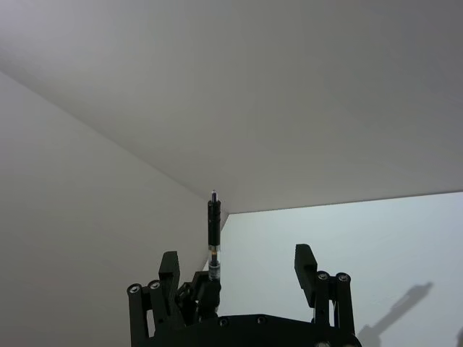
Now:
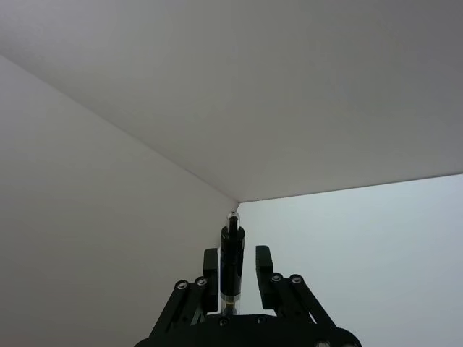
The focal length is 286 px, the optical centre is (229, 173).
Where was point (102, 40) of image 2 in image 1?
[113, 76]
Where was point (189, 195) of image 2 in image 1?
[182, 207]
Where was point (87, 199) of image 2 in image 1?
[87, 210]
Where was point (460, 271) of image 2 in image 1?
[406, 279]
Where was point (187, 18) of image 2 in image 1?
[190, 70]
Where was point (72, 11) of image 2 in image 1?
[89, 53]
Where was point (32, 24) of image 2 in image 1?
[49, 58]
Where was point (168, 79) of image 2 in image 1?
[170, 111]
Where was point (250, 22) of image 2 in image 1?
[241, 79]
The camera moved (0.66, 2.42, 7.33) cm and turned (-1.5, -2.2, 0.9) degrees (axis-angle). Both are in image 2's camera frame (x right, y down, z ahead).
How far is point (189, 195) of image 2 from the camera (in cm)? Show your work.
Match in image 1: (182, 207)
Lens distortion: small
Corrected for the turn = (182, 207) rotated by (1.5, 2.2, -0.9) degrees = (194, 200)
Parallax in x = 194 − 189 = 5 px, too small to triangulate
Estimated depth ≈ 93.5 cm
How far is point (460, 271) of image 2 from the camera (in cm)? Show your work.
Match in image 1: (406, 279)
Lens distortion: small
Corrected for the turn = (406, 279) rotated by (1.5, 2.2, -0.9) degrees = (421, 270)
Parallax in x = 421 − 460 = -39 px
Pixels from centre = 421 − 229 = 192 px
Depth = (focal length × move right − pixels from centre × move ahead) ÷ parallax = (286 × 0.66 − 192 × 7.33) ÷ (-39) = (188.76 − 1407.36) ÷ (-39) = -1218.6 ÷ (-39) = 31.2 cm
